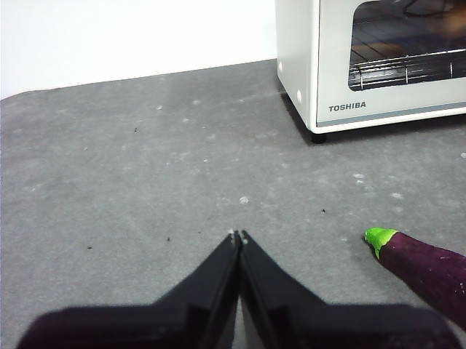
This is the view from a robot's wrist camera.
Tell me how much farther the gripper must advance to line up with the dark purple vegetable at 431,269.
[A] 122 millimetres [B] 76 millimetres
B

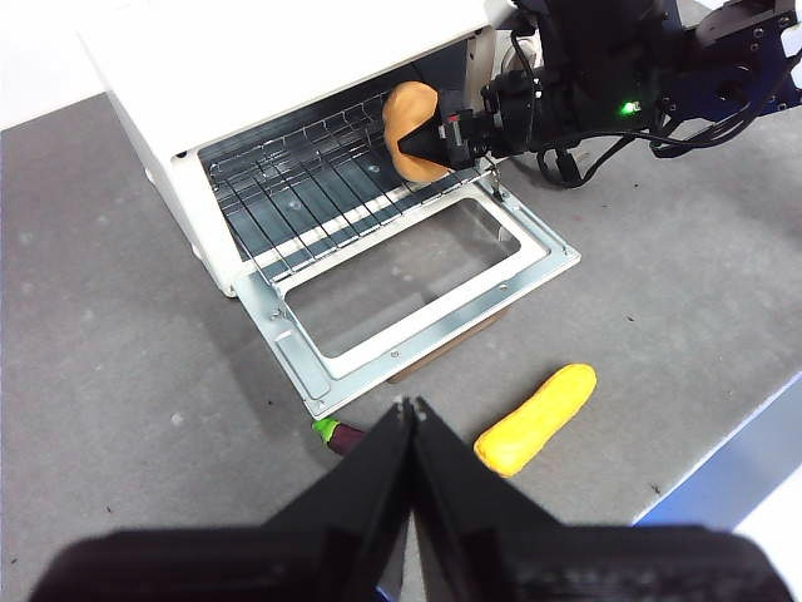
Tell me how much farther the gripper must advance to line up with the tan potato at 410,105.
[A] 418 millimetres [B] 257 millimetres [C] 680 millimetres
A

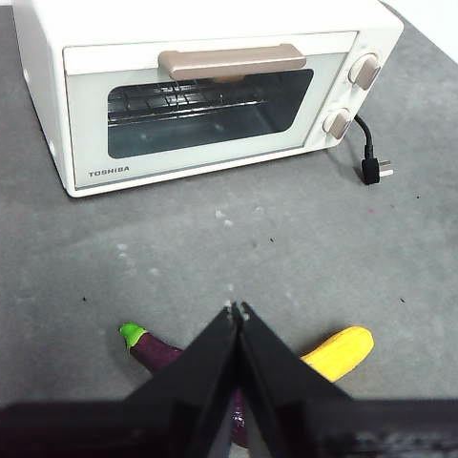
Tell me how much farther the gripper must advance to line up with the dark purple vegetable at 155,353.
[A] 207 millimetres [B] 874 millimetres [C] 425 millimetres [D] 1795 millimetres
A

